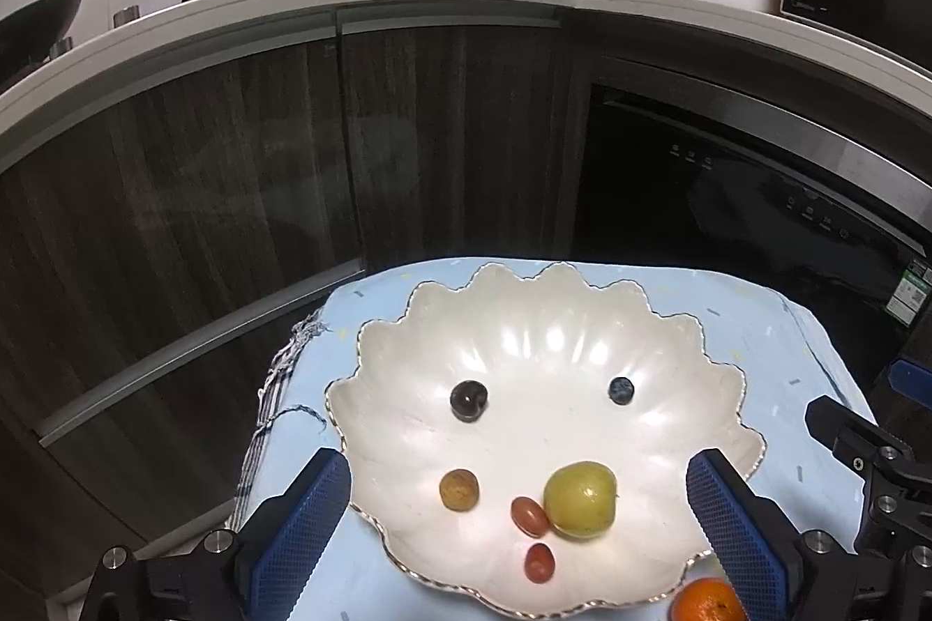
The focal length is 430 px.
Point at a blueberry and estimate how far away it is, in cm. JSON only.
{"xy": [621, 390], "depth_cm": 33.3}
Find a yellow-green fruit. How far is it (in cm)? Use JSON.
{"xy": [580, 497], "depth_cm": 23.0}
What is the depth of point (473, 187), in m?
0.632
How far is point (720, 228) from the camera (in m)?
0.557
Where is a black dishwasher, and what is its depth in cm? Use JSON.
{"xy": [767, 194], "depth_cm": 47.4}
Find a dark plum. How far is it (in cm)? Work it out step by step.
Pixel: (469, 399)
Edges: (468, 380), (468, 422)
Size in pixels = 422 − 380 = 42 px
Physical size ≈ 3.2 cm
Distance = focal length × physical size ÷ size in pixels = 430 × 3.2 ÷ 42 = 32.8 cm
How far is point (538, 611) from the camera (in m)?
0.163
